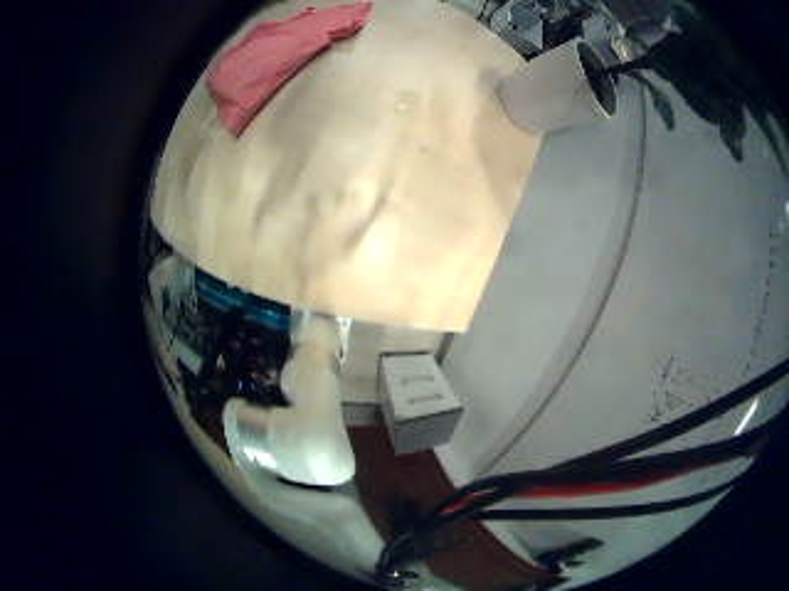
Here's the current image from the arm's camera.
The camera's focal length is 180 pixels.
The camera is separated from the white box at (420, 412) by 0.691 metres.
